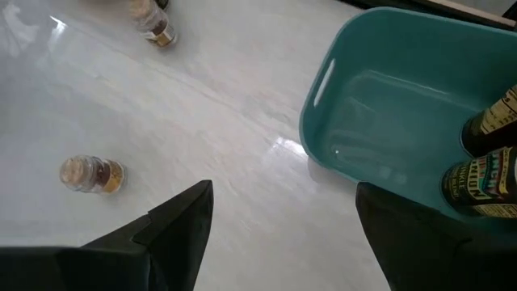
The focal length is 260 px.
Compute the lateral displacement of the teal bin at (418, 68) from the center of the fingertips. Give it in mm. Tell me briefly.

146 mm to the right, approximately.

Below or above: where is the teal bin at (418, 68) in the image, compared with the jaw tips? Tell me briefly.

The teal bin at (418, 68) appears above the jaw tips in the image.

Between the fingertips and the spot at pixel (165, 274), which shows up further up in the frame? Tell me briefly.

In the frame, the fingertips appear further up.

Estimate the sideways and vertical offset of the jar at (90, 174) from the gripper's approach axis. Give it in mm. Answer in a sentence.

It's 192 mm to the left and 67 mm down in the gripper's frame.

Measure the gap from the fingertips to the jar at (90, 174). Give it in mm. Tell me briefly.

252 mm, roughly.

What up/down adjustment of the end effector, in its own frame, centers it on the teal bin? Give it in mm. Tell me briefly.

Approximately 38 mm up.

